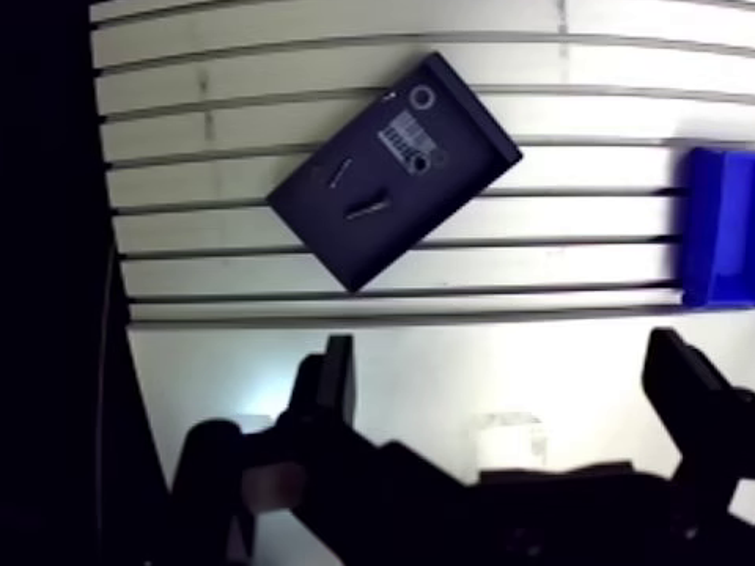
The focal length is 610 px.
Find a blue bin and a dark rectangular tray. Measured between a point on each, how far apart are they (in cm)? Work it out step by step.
Blue bin: pixel (741, 227), depth: about 57.2 cm
Dark rectangular tray: pixel (467, 129), depth: about 55.1 cm
Gap across the image: about 31.6 cm
Depth gap = 57.2 - 55.1 = 2.1 cm
Distance = sqrt(gap across the image^2 + depth gap^2) = sqrt(31.6^2 + 2.1^2) = 31.7 cm
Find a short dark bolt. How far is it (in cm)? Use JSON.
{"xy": [368, 211], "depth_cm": 56.8}
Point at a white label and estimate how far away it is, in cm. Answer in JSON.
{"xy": [414, 131], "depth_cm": 55.2}
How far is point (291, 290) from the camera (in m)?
0.614
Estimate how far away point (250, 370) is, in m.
0.632
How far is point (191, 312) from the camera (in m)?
0.628
